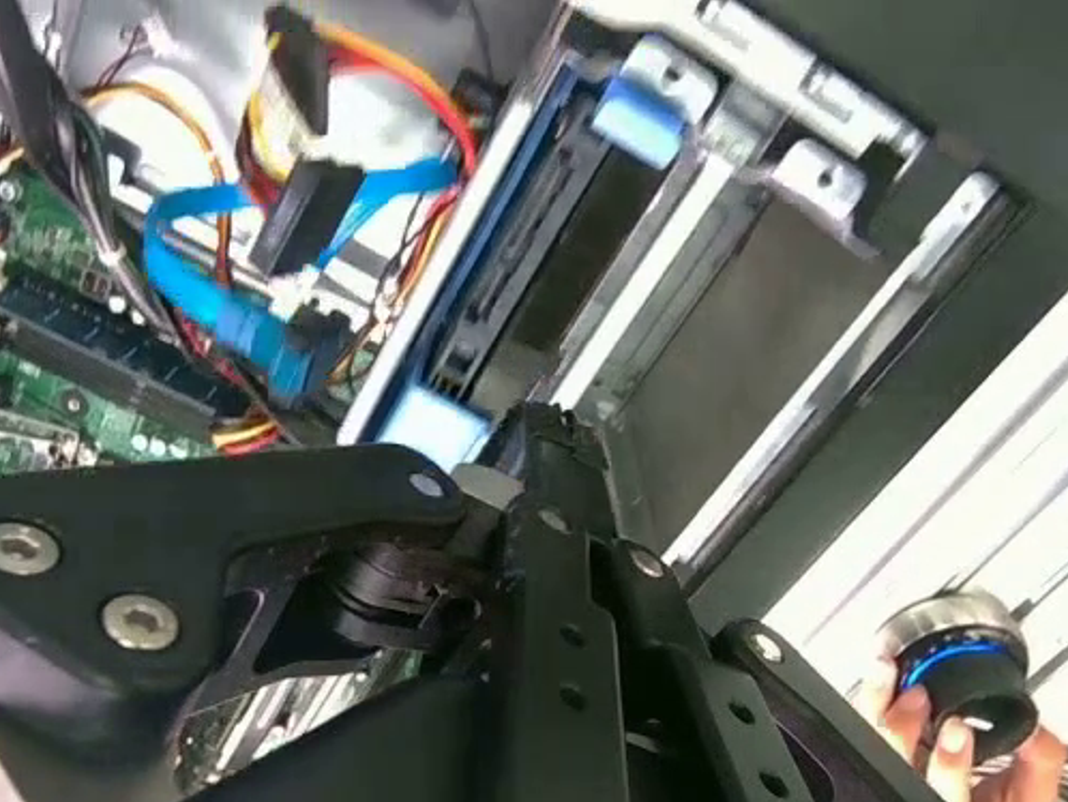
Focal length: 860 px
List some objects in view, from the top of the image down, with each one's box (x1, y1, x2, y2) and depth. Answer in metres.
- black cable connector: [264, 4, 330, 135]; 0.179 m
- red yellow wire: [317, 24, 476, 178]; 0.192 m
- blue cable: [317, 159, 459, 268]; 0.215 m
- black cable connector: [249, 161, 365, 277]; 0.149 m
- green circuit board: [0, 174, 112, 300]; 0.314 m
- blue cable: [144, 184, 253, 332]; 0.164 m
- red yellow wire: [395, 202, 453, 309]; 0.246 m
- red yellow wire: [212, 420, 279, 455]; 0.283 m

